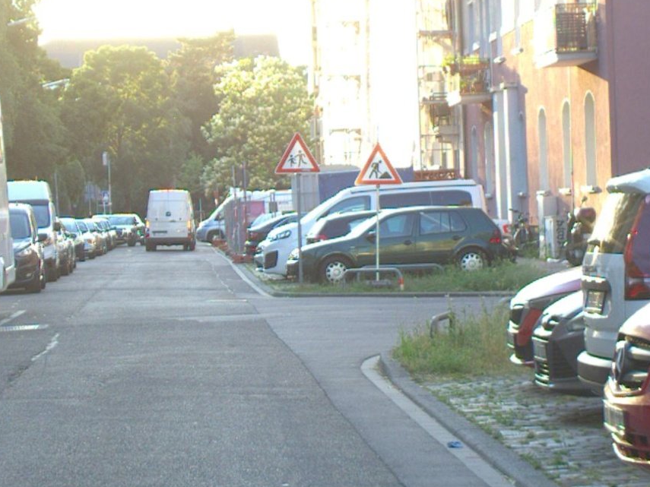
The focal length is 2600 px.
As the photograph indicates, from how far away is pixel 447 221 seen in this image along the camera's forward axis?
4812 cm

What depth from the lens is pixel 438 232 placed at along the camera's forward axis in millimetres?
48136

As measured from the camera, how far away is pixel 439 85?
76983 millimetres

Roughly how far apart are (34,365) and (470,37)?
53.7 meters

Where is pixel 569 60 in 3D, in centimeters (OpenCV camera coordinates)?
(560, -418, 6012)

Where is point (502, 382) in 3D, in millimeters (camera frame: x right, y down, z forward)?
(1373, 1073, 20303)

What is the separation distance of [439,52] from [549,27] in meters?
12.8

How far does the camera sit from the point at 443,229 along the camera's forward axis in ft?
158

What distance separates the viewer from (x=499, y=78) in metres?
70.1

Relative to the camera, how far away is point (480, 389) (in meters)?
19.7

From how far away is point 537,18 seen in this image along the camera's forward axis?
65.7 meters

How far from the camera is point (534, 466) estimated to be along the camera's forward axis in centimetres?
1451

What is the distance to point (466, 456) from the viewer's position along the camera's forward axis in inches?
604

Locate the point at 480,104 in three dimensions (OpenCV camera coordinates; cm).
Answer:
(457, -408, 7710)
